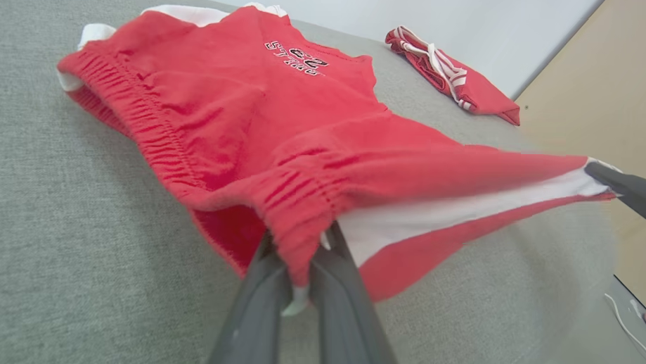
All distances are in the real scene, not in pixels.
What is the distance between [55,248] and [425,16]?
0.89 meters

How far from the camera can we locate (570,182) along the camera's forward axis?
25.9 centimetres

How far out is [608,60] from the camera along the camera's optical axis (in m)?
1.11

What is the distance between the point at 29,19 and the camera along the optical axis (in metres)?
0.21

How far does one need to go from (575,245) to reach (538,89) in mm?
1068

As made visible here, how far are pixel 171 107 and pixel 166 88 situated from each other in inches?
0.58

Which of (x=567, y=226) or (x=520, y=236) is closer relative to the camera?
(x=520, y=236)

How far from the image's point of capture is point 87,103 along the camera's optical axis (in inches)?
7.02

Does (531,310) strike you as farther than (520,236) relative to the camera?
No

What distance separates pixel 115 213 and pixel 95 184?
1.9 cm

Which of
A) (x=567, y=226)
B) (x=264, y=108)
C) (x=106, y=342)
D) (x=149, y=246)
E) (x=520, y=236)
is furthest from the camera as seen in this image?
(x=567, y=226)

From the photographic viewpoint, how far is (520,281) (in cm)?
29.0

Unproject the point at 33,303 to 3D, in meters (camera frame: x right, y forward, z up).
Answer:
(-0.109, 0.116, -0.046)

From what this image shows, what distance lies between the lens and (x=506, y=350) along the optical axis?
0.766 feet

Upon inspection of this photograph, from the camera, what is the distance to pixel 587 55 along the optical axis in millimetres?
1145

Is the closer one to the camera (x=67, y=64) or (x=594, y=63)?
(x=67, y=64)

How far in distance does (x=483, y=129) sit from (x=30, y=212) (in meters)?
0.49

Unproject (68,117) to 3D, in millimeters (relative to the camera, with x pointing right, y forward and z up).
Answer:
(-135, 170, 35)

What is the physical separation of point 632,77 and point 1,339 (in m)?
1.46

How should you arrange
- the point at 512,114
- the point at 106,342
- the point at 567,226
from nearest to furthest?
the point at 106,342
the point at 567,226
the point at 512,114

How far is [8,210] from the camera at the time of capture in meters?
0.13

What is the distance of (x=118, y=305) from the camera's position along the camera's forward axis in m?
0.13

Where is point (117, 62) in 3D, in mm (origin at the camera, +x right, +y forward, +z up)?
(-112, 180, 66)
